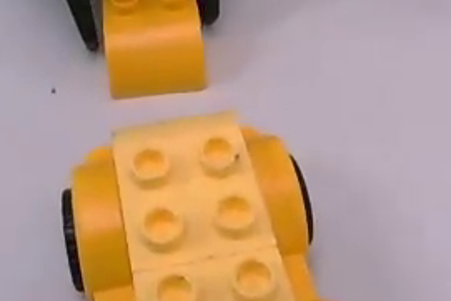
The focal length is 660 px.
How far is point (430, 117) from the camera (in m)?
0.209
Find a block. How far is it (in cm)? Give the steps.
Location: (152, 25)
Opposite edges: (104, 29), (198, 20)
Span in pixels = √((198 - 104)² + (29 - 20)²) = 94 px
Real span ≈ 3.1 cm
Depth = focal length × real span / span in pixels = 660 × 3.1 / 94 = 21.8 cm
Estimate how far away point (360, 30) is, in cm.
23.6
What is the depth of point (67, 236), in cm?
15.7
